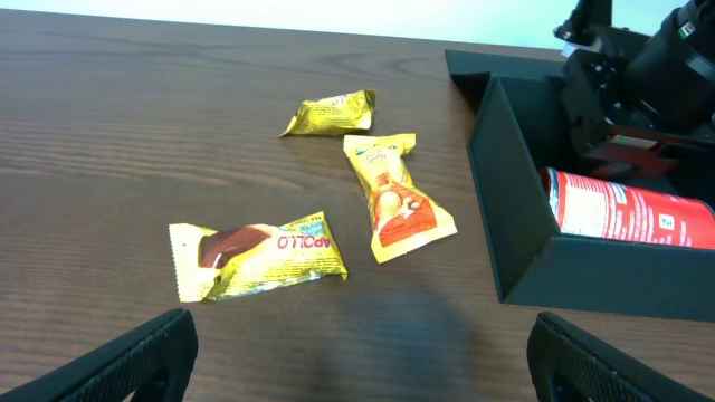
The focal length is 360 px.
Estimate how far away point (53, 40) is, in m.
0.49
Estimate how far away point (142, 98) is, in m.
0.40
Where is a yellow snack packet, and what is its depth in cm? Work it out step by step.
Location: (339, 115)
Endpoints: (290, 123), (373, 108)
Size in the image = √((373 − 290)² + (123 − 108)²) = 84 px
Physical size ≈ 8.6 cm
Depth = focal length × physical size / size in the image = 360 × 8.6 / 84 = 36.9 cm
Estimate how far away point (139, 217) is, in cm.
28.5
